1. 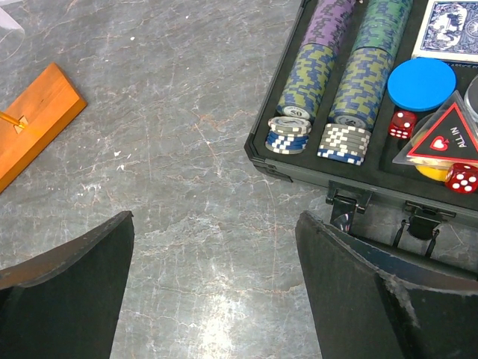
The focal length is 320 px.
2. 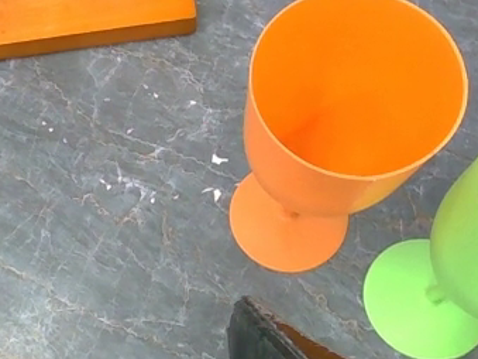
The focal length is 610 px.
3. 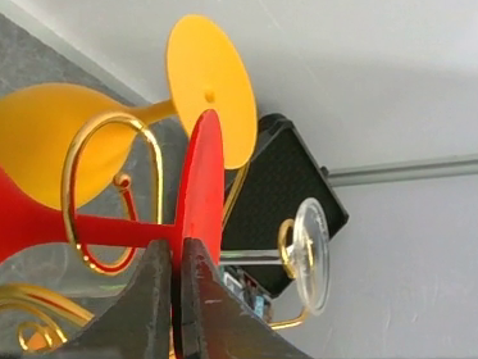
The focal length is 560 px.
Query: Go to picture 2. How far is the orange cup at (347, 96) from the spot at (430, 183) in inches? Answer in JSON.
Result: {"value_in": 5.1}
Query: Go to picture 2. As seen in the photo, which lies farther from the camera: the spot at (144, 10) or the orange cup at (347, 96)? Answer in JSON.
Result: {"value": "spot at (144, 10)"}
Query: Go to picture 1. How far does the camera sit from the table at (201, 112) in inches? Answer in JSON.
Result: {"value_in": 16.4}
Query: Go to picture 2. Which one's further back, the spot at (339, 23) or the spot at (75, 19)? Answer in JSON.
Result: {"value": "spot at (75, 19)"}
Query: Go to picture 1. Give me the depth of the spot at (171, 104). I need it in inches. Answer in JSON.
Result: {"value_in": 17.2}
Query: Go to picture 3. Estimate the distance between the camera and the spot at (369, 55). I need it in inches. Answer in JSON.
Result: {"value_in": 27.9}
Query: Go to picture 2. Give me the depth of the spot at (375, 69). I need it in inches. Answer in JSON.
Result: {"value_in": 11.9}
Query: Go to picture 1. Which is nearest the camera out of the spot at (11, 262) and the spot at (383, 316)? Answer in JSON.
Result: {"value": "spot at (383, 316)"}
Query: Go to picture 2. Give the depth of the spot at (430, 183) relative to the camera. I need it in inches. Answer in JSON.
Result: {"value_in": 16.7}
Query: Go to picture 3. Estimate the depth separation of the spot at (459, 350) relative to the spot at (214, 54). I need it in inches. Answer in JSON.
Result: {"value_in": 26.6}
